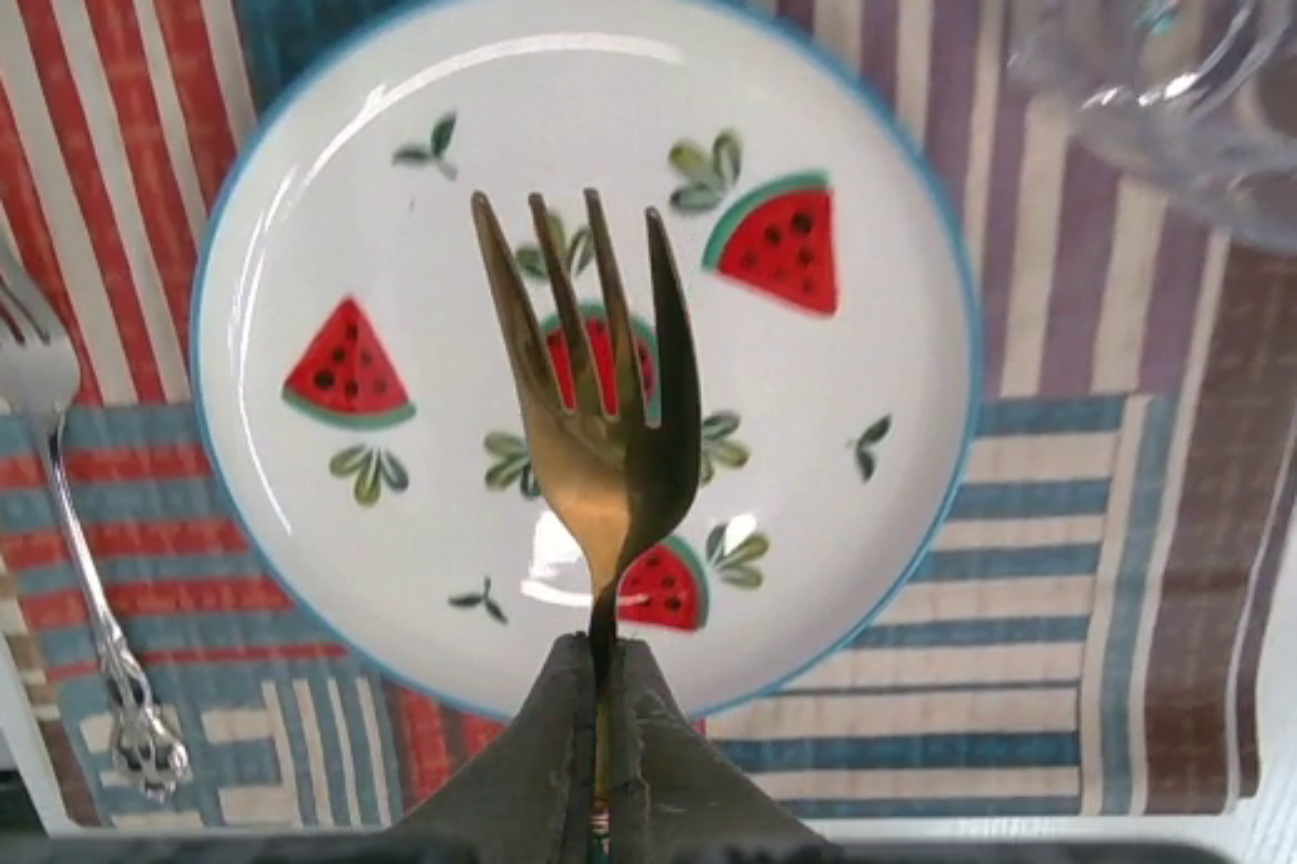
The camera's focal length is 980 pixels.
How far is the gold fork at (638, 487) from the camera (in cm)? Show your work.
Physical size ≈ 2.1 cm
Edge pixels: (551, 505), (698, 475)
Apparent size = √((698 − 551)² + (505 − 475)²) = 150 px
Distance from the camera = focal length × physical size ÷ apparent size = 980 × 2.1 ÷ 150 = 13.7 cm
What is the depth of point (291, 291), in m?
0.255
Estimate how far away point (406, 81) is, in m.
0.229
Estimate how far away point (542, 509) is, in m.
0.285
